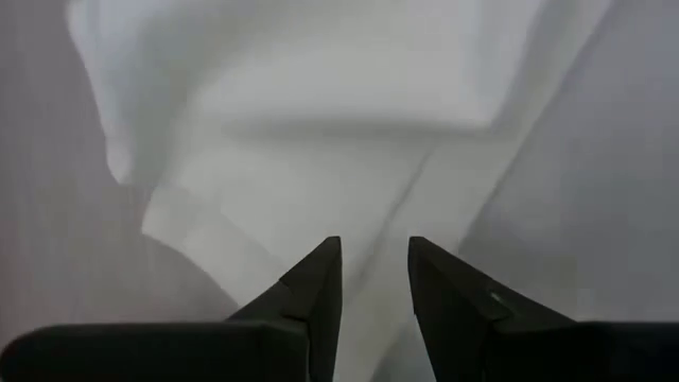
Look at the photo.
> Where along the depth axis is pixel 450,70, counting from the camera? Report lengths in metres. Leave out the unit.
0.137
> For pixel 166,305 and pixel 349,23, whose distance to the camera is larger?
pixel 166,305
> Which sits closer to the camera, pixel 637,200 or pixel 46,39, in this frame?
pixel 637,200
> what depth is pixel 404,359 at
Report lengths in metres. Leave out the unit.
0.143
